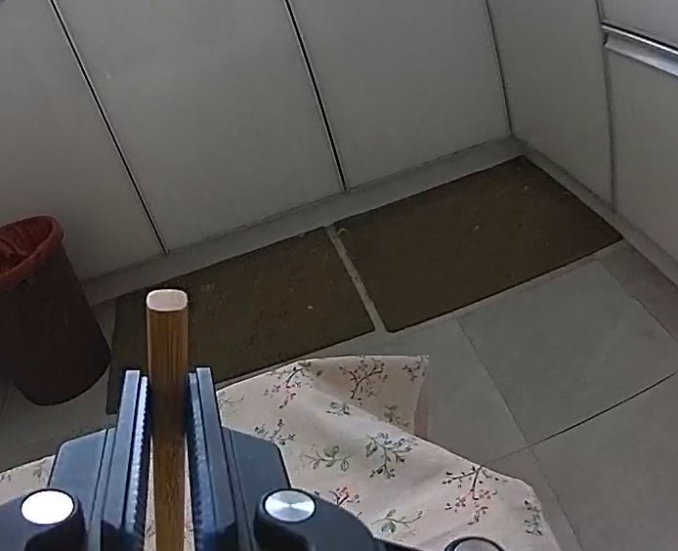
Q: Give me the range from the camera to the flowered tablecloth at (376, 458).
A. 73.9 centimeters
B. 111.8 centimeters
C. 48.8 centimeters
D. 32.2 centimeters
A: C
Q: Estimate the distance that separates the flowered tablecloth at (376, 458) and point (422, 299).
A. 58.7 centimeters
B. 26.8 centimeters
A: A
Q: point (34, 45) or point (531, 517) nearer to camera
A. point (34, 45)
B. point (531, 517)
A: B
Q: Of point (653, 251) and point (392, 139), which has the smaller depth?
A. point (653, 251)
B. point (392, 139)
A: A
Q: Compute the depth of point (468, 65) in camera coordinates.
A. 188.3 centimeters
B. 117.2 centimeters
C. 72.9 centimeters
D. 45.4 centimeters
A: B
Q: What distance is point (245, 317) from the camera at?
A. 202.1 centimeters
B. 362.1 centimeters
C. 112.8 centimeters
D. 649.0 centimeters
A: C
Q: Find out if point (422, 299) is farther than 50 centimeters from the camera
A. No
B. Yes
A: B
